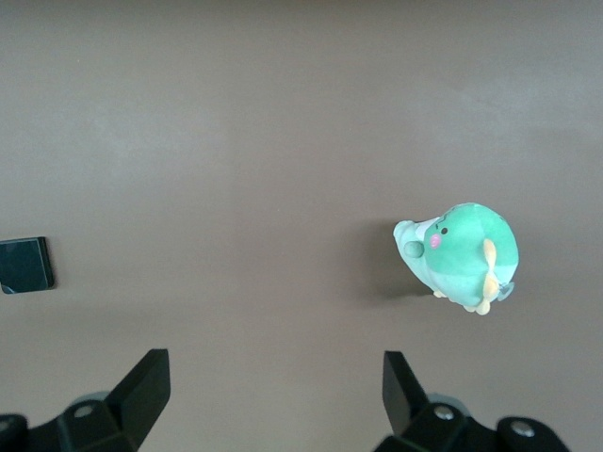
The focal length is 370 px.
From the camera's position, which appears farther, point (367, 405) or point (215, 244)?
point (367, 405)

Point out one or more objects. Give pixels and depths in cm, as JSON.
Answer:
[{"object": "phone", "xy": [24, 265], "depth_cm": 56.3}]

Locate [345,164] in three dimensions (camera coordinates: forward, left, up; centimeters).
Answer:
(56.6, -6.4, 9.8)

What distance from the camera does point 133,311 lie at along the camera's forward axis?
0.594 m

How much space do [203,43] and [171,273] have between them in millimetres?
356

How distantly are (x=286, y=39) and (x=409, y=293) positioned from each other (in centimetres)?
44.0

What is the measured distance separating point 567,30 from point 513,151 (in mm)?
190

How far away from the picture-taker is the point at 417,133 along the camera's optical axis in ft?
1.840

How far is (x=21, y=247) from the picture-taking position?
55.9cm

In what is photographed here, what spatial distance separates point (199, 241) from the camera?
57.9 cm

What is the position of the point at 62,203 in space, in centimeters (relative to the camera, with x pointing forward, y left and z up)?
(56.7, 37.9, 3.7)

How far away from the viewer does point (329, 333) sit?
0.605m

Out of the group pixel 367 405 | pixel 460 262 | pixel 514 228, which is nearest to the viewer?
pixel 460 262

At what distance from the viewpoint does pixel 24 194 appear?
56.4cm

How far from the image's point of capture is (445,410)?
0.102 meters

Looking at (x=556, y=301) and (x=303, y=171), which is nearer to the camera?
(x=303, y=171)

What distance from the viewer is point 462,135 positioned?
562mm

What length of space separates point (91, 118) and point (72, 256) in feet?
0.724
